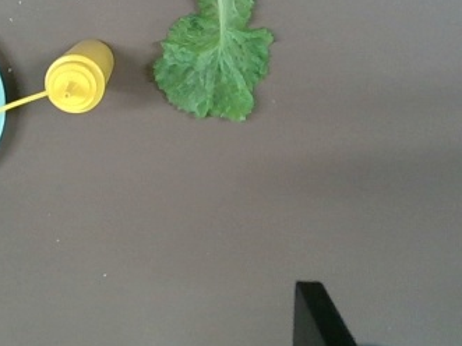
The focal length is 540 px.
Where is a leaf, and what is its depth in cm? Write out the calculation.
Position in the image: (211, 63)
Endpoints: (177, 20), (267, 67)
Apparent span = √((267 - 177)² + (67 - 20)²) = 102 px
Real span ≈ 10.6 cm
Distance from the camera = focal length · real span / apparent span = 540 · 10.6 / 102 = 56.1 cm
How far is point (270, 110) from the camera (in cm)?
57.9
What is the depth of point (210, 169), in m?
0.592
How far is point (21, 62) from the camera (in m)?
0.568
